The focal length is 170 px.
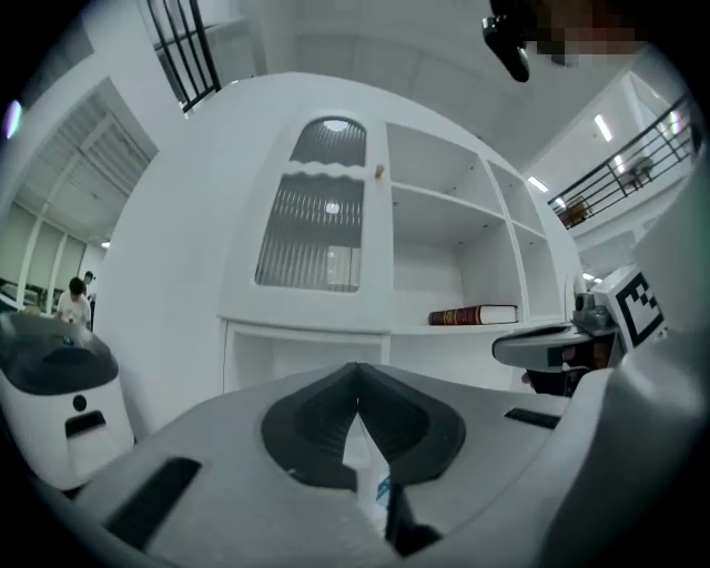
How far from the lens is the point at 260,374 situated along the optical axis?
0.334 metres

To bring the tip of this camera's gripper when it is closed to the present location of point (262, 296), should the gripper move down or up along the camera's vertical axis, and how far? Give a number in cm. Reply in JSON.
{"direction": "up", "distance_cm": 3.2}

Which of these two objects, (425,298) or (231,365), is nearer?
(231,365)

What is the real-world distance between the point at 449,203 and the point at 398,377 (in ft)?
1.487

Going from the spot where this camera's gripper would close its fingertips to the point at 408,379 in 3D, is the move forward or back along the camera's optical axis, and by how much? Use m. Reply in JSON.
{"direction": "back", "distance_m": 0.028}

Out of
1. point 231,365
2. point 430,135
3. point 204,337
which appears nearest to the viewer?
point 231,365

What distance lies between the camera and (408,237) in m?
0.561

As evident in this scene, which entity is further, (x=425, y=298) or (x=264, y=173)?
(x=425, y=298)

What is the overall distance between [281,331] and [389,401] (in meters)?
0.220

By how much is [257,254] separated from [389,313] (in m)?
0.247

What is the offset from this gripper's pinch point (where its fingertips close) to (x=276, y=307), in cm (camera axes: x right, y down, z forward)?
(-13.1, -1.6, 13.6)

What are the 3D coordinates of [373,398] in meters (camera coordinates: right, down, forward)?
(0.011, 0.068, 0.088)

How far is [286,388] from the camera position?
0.072 meters

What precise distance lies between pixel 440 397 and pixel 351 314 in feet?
0.664

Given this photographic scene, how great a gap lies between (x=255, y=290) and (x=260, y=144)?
2.406 ft

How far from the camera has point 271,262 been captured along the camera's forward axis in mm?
271

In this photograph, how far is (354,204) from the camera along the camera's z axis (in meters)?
0.313

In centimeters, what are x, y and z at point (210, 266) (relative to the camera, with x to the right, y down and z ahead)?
(-44.2, -5.2, 41.5)

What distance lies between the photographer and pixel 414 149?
1.632 ft

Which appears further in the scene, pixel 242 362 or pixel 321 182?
pixel 321 182

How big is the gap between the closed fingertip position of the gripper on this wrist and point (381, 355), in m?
0.176

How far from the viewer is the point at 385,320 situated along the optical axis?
10.45 inches

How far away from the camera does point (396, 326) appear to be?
0.283m

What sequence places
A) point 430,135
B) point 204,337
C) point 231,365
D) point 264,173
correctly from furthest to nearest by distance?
point 430,135 > point 204,337 > point 264,173 > point 231,365

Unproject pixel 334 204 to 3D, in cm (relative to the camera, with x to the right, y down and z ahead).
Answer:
(-4.1, -15.6, 31.1)

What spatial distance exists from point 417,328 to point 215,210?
70.7cm

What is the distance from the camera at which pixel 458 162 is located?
51.2 centimetres
